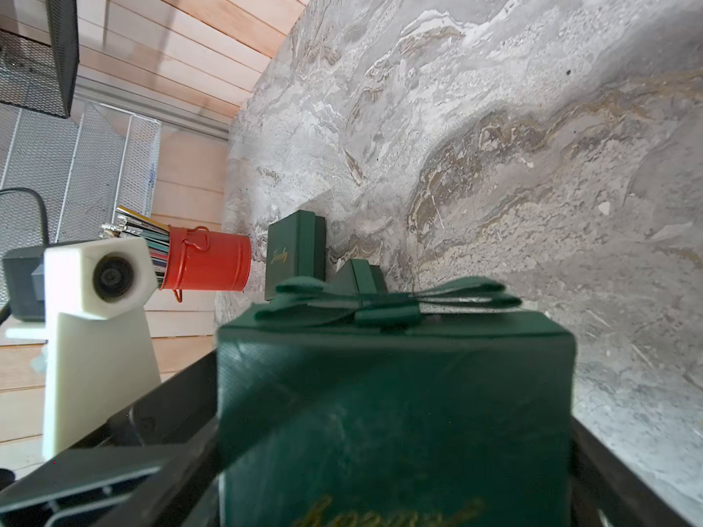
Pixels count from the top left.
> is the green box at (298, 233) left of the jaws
yes
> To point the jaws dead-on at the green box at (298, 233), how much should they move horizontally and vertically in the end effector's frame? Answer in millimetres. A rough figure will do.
102 mm left, then 62 mm down
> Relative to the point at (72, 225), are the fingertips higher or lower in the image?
lower
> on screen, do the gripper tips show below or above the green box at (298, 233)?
below
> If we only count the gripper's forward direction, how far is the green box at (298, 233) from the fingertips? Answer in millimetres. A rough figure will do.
approx. 240 mm
